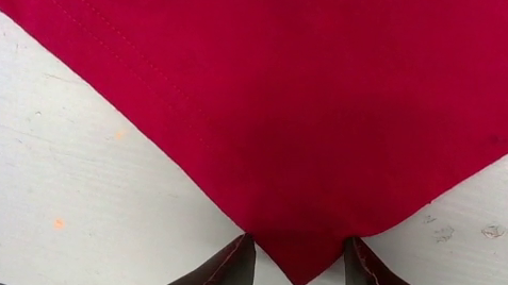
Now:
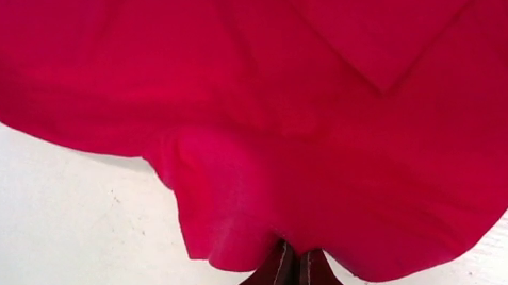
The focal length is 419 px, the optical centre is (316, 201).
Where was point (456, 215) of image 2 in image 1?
out of view
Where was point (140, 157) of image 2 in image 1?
out of view
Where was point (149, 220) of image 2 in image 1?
out of view
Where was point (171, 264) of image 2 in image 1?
[41, 87]
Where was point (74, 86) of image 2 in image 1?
out of view
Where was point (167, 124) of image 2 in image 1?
out of view
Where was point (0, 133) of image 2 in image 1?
out of view
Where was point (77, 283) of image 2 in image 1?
out of view
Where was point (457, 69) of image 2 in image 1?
out of view
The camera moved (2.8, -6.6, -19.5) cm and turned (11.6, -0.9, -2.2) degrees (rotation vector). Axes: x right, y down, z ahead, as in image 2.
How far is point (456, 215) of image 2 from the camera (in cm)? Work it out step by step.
Same point in image 1: out of view, so can't triangulate
Estimated depth ≈ 26.7 cm
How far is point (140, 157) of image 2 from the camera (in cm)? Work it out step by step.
Same point in image 1: out of view, so can't triangulate
Estimated depth ≈ 31.8 cm
